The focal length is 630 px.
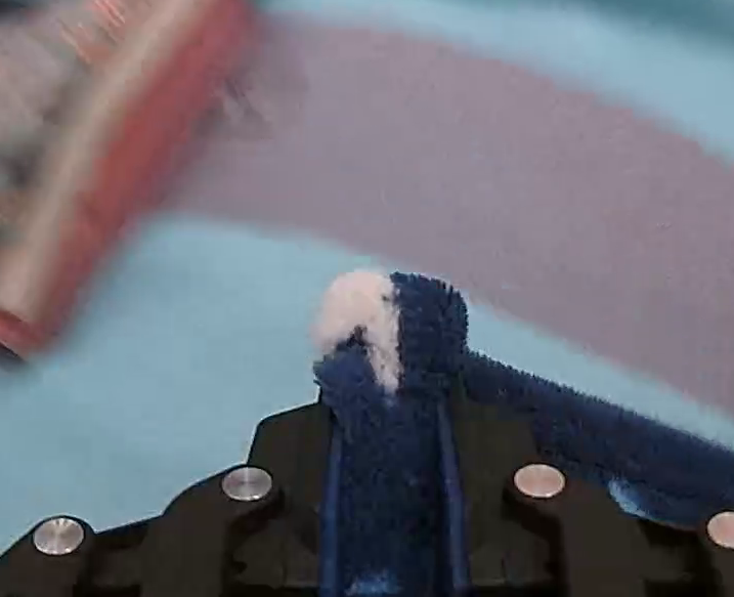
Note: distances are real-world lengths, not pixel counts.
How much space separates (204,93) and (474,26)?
0.584 ft

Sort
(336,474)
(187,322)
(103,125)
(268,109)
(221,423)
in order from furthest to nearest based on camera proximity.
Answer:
(268,109), (103,125), (187,322), (221,423), (336,474)

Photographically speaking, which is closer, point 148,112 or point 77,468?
point 77,468

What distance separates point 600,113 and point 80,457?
0.291 metres

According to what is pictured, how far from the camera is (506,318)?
0.231 metres

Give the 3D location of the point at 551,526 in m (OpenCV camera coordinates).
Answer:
(0.023, 0.030, 0.074)

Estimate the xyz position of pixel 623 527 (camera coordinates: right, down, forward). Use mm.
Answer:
(32, 30, 72)

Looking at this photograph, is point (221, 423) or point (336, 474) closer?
point (336, 474)

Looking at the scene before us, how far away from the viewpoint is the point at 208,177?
0.311 metres

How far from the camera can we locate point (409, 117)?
0.302 m

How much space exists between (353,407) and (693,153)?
0.875 ft

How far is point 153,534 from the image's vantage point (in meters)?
0.075

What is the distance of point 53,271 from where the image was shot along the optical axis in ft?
0.875

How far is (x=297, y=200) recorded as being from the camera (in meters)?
0.277

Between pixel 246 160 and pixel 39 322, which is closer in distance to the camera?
pixel 39 322

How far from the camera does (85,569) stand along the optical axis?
0.226 ft

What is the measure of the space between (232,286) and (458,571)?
197 mm

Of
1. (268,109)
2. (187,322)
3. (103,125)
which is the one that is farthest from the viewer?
(268,109)

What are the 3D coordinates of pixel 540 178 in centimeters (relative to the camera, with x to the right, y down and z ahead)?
(7.8, -5.3, 27.3)

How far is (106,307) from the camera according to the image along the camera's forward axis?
0.274 m

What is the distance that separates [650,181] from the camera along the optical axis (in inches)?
10.67

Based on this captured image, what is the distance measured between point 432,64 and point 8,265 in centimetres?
24.1

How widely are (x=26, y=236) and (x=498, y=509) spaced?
253 millimetres
